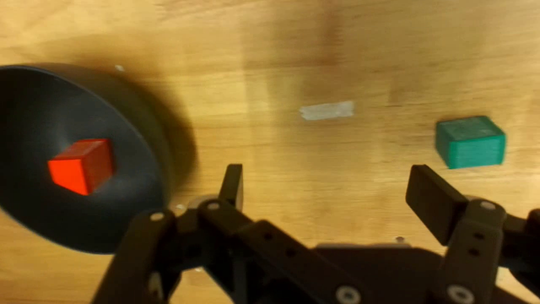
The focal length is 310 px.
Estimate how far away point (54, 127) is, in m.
0.28
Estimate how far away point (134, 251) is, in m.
0.09
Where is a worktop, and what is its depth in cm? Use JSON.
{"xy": [320, 55], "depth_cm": 22.8}
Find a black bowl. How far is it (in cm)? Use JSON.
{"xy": [139, 168], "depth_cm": 29.9}
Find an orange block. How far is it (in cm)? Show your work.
Pixel: (80, 164)
Edges: (70, 146), (98, 186)
Size in pixels = √((98 - 70)² + (186 - 146)²) = 49 px
Real size ≈ 4.2 cm
Distance from the camera = focal length · real size / size in pixels = 310 · 4.2 / 49 = 26.6 cm
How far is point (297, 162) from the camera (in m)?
0.28
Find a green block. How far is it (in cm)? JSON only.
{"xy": [472, 143], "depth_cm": 20.9}
